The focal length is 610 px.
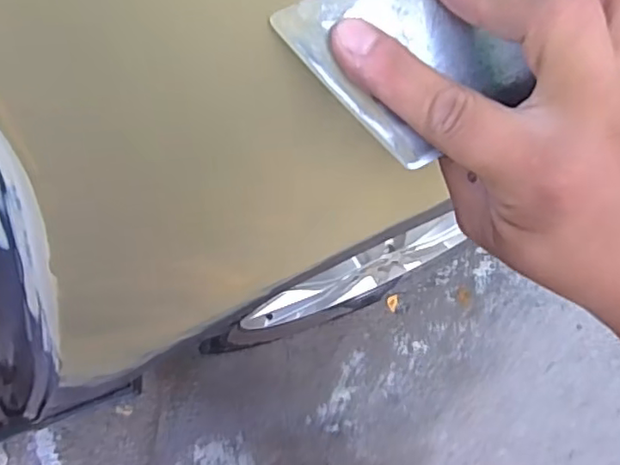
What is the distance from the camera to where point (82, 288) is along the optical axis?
1.182 ft

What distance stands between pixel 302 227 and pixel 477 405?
0.888 metres

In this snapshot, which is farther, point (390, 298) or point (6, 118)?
point (390, 298)

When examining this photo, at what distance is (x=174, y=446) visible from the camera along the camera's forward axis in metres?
1.145

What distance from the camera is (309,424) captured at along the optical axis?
1147mm

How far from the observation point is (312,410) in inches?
45.39

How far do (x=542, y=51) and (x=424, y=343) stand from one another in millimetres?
1038

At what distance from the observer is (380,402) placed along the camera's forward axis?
1157 mm

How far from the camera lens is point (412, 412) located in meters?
1.151

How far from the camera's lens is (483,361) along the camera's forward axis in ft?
3.889

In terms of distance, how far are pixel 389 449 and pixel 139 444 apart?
1.550ft

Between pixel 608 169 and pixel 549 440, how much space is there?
1085mm

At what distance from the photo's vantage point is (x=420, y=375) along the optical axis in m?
1.169

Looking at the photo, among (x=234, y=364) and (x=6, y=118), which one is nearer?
(x=6, y=118)

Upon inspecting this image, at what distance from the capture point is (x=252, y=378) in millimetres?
1169

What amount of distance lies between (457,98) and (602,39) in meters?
0.047

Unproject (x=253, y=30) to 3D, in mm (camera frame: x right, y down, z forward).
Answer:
(-20, -70, 220)

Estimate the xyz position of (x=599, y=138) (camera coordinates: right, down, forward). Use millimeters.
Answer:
(96, -30, 206)

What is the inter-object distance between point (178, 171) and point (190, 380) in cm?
98.4

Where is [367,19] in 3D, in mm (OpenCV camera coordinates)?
(21, -77, 228)
